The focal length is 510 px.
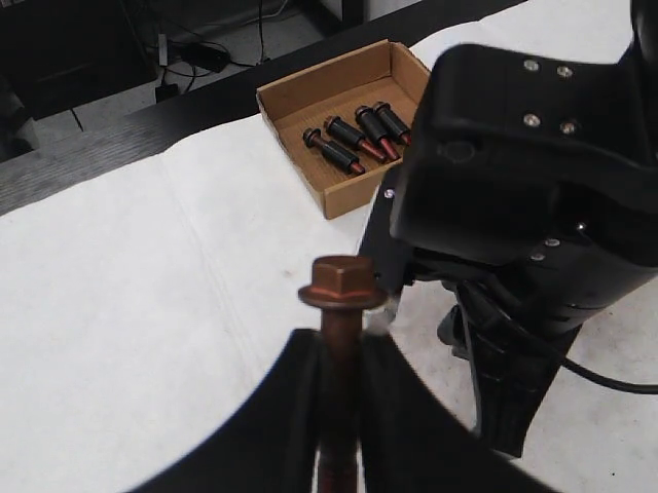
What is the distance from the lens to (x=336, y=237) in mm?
435

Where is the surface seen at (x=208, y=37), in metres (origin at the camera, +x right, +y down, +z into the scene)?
(-0.438, -0.675, 1.844)

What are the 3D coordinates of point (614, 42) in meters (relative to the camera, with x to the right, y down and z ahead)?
(0.312, -0.200, 0.563)

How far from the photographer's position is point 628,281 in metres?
0.180

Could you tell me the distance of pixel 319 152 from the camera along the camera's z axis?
0.492m

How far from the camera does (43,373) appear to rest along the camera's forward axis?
0.382m

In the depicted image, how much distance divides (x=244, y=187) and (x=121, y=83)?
1.387 metres

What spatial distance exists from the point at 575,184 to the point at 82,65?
5.588ft

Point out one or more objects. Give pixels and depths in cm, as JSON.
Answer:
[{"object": "cardboard box", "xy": [307, 93], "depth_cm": 52.3}, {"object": "copper-coloured bolt", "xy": [341, 340], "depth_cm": 10.6}]

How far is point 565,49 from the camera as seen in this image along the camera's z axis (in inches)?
22.10

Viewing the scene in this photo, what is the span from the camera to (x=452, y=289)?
0.892ft

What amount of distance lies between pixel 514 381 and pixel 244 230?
268 millimetres

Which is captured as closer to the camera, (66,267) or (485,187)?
(485,187)

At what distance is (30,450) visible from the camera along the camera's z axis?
35.0 centimetres

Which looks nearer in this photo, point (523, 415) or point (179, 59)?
point (523, 415)

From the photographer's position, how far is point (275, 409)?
0.266ft

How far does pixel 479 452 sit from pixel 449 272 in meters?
0.171

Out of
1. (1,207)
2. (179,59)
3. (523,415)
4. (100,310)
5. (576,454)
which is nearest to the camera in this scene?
(523,415)
